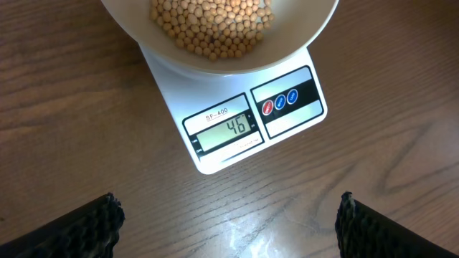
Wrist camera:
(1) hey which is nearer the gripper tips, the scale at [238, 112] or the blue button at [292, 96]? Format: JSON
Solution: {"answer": "scale"}
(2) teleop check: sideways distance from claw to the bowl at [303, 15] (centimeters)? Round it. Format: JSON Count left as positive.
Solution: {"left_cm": -6}
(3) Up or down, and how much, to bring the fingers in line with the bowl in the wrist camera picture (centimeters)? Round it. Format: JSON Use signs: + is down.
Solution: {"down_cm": -7}
